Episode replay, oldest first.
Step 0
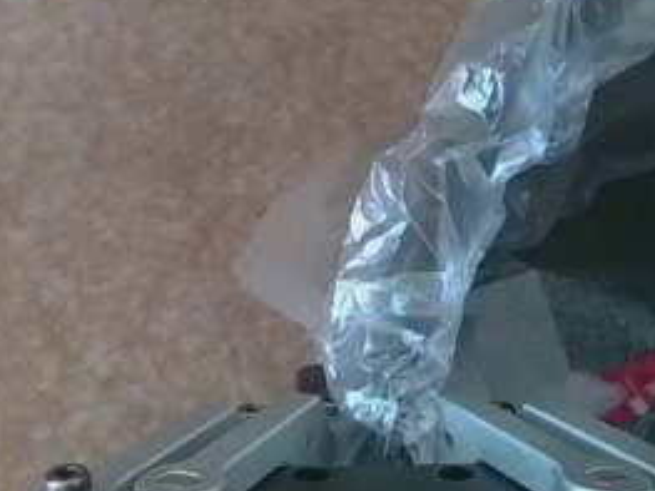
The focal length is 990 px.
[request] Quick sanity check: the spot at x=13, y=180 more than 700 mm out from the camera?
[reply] no
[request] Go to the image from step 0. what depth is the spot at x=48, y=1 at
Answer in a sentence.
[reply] That's 506 mm.
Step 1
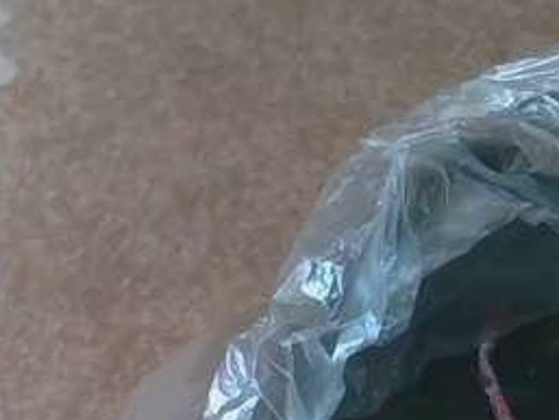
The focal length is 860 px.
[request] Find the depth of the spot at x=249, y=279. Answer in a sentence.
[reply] The camera is 497 mm from the spot at x=249, y=279.
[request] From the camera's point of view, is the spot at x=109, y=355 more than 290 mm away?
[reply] yes
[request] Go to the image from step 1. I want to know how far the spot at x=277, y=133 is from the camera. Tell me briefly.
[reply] Roughly 550 mm from the viewpoint.
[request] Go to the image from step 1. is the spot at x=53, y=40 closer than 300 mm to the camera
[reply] no
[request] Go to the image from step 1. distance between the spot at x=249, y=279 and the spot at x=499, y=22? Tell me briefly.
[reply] About 266 mm.
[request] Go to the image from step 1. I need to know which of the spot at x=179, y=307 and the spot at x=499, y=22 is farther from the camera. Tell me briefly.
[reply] The spot at x=499, y=22, by depth.
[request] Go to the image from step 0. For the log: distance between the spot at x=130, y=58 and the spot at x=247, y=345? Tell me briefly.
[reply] About 161 mm apart.
